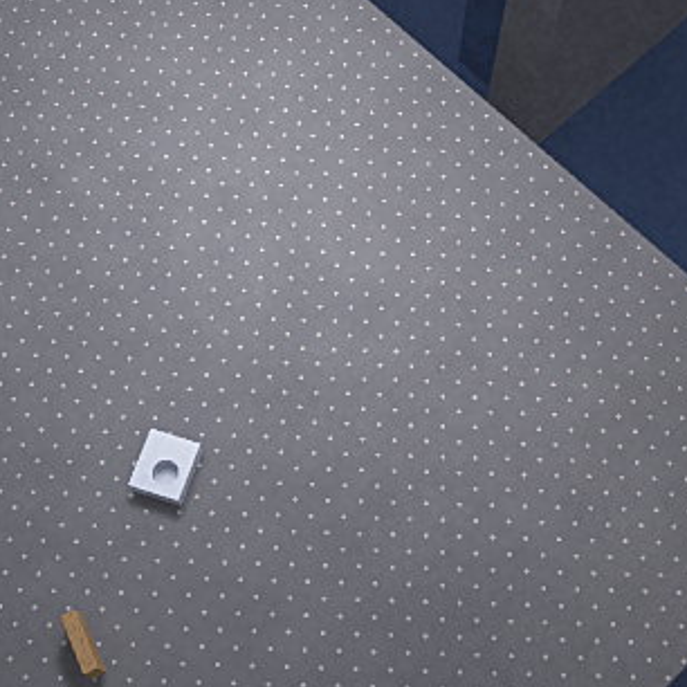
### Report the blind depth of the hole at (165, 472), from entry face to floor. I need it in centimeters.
1.4

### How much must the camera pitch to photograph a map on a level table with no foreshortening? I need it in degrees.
24

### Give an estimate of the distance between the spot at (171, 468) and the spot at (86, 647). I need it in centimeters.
18.9

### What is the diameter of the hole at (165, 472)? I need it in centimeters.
2.6

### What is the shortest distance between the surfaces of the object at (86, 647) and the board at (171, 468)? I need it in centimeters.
12.6

